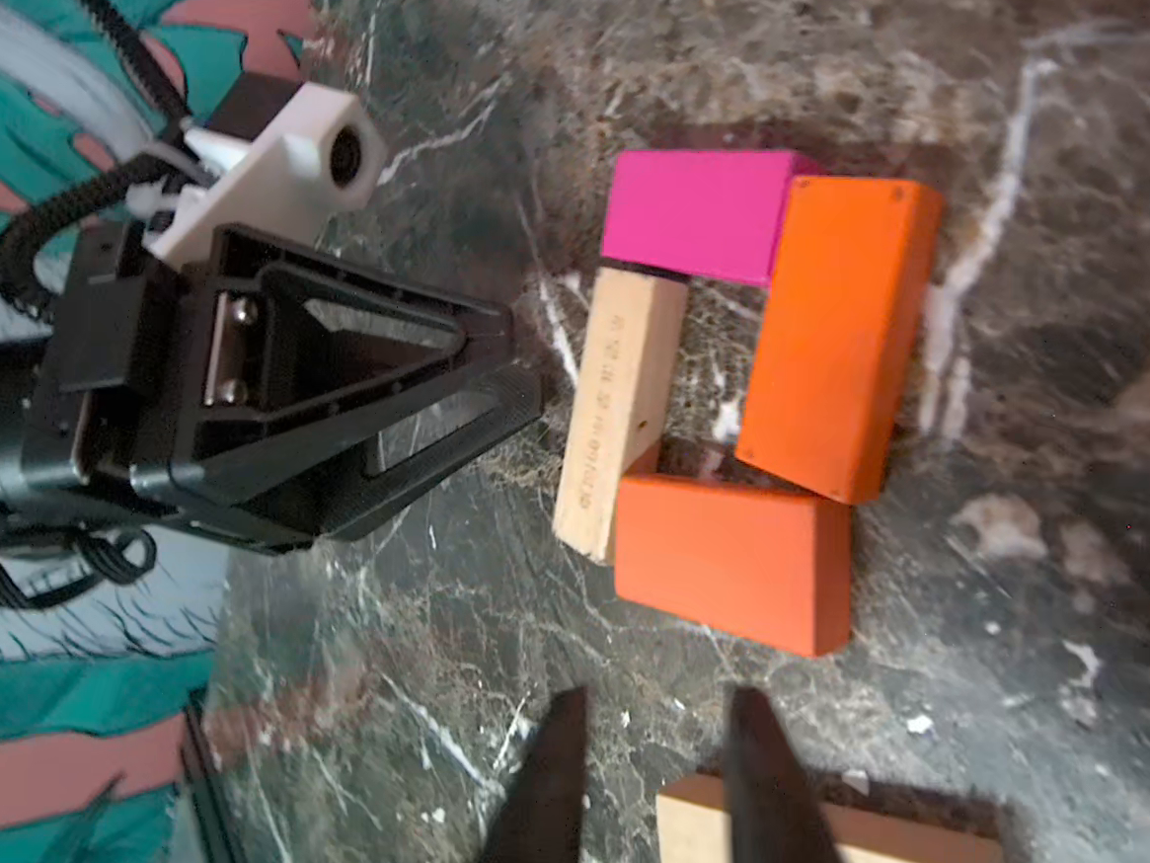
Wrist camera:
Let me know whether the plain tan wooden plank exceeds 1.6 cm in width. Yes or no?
Yes
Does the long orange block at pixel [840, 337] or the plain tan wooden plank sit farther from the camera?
The plain tan wooden plank
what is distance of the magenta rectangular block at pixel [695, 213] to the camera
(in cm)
16.6 cm
